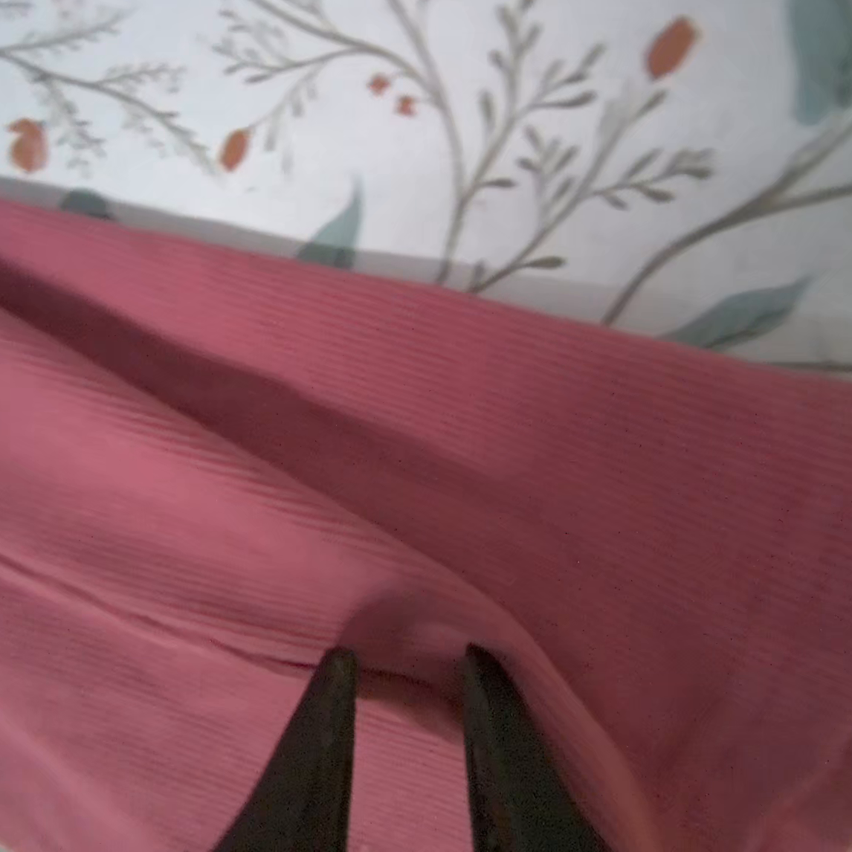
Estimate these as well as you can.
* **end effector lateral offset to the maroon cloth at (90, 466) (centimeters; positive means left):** +7.0
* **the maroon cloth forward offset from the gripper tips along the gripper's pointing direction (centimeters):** 2.8
